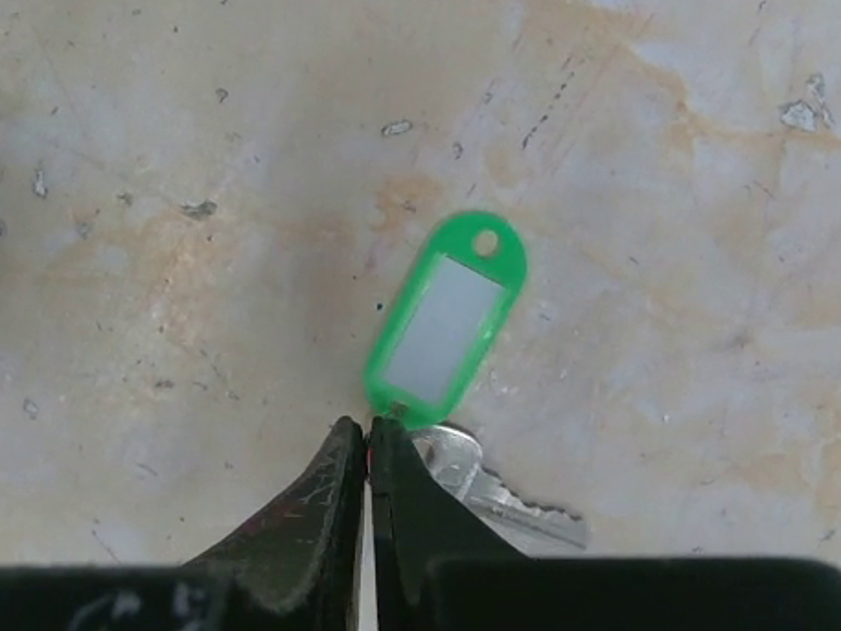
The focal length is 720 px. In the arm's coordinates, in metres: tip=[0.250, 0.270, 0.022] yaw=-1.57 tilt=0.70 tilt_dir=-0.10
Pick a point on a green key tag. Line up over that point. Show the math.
Green key tag: at (466, 280)
Where the gripper would land: (368, 416)
Offset right in the image ≈ 0.020 m
Offset up in the image ≈ 0.030 m
Image right, in the arm's axes = (cos(yaw), sin(yaw)) = (cos(-1.57), sin(-1.57)) = (0.001, -1.000)
Image up, in the arm's axes = (-sin(yaw), cos(yaw)) = (1.000, 0.001)
Move = offset right × image right + offset up × image up = 0.020 × (0.001, -1.000) + 0.030 × (1.000, 0.001) = (0.030, -0.020) m
Goal = tip + move = (0.250, 0.270) + (0.030, -0.020) = (0.280, 0.250) m
Distance to move = √(0.030² + (-0.020)²) = 0.036 m
Lined up to begin with (within 0.02 m)? 0.036 ≥ 0.02, so no
